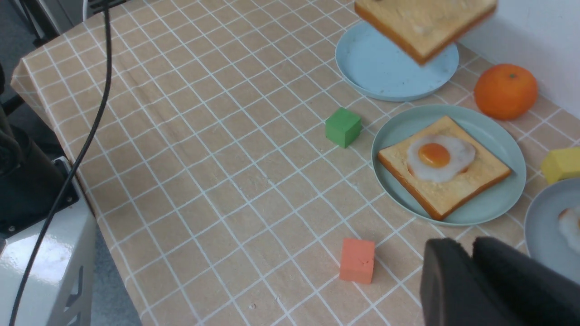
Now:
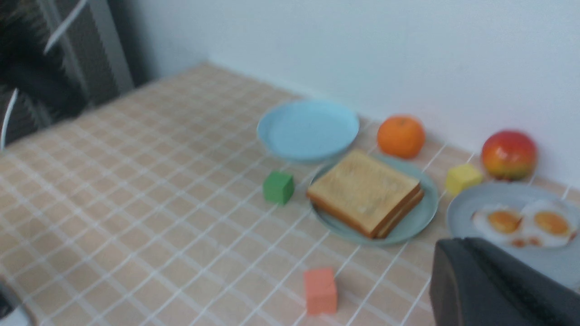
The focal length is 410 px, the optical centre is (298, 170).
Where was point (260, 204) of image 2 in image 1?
[319, 142]
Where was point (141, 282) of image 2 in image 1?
[188, 201]
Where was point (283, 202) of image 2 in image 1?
[344, 146]
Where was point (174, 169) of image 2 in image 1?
[241, 77]
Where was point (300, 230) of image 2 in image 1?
[353, 183]
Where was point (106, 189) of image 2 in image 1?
[172, 87]
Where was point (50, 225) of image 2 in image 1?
[116, 117]
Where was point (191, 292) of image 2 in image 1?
[233, 223]
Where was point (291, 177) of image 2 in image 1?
[359, 119]
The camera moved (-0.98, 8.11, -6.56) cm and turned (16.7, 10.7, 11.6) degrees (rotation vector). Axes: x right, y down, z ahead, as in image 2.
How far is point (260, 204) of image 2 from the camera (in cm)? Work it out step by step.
Same point in image 1: (319, 142)
Lens distortion: small
Without the rotation = (319, 142) rotated by (-16.7, -10.7, -11.6) degrees = (248, 267)
Disparity in y = 267 - 204 = 63 px
Pixels from centre = 267 - 170 = 97 px
Depth = (focal length * move down - pixels from centre * move ahead) / disparity = (410 * 8.11 - 97 * (-6.56)) / 63 = (3325.1 - (-636.32)) / 63 = 3961.42 / 63 = 62.9 cm
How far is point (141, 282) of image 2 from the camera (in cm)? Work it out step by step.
Same point in image 1: (188, 201)
Lens distortion: small
Without the rotation = (188, 201) rotated by (-16.7, -10.7, -11.6) degrees = (111, 369)
Disparity in y = 369 - 282 = 87 px
Pixels from centre = 369 - 170 = 199 px
Depth = (focal length * move down - pixels from centre * move ahead) / disparity = (410 * 8.11 - 199 * (-6.56)) / 87 = (3325.1 - (-1305.44)) / 87 = 4630.54 / 87 = 53.2 cm
